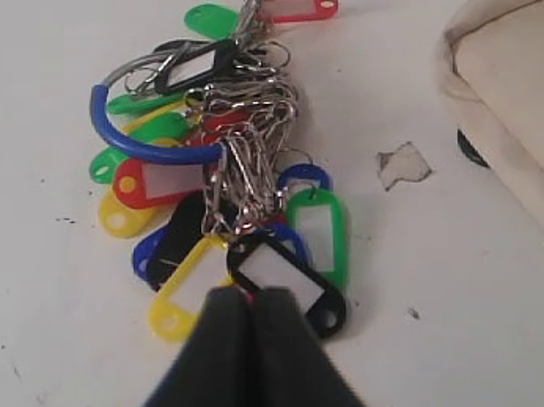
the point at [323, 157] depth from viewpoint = 32.6 centimeters
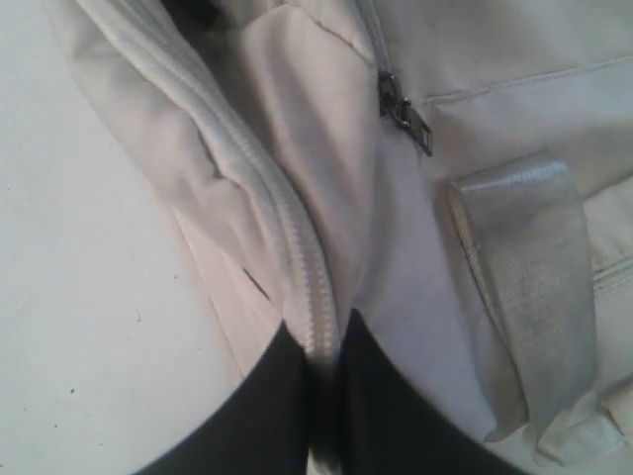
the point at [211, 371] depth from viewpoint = 26.1 centimeters
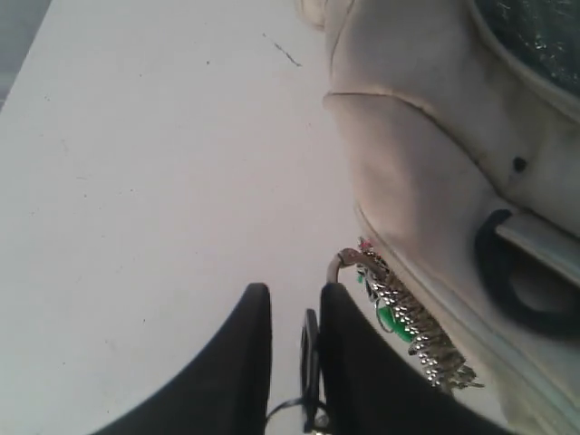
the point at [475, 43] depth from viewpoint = 15.9 centimeters
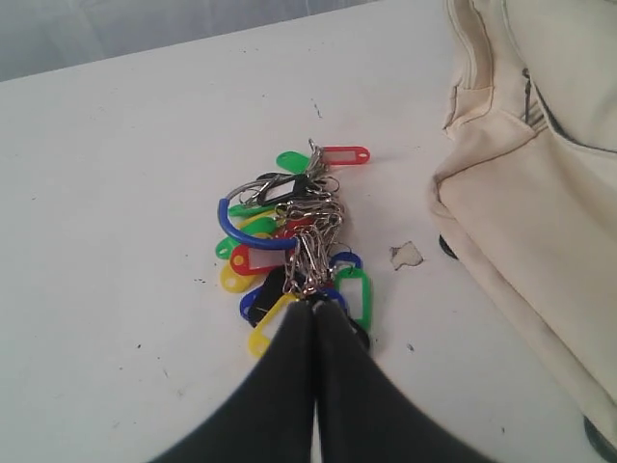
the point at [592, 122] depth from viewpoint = 22.6 centimeters
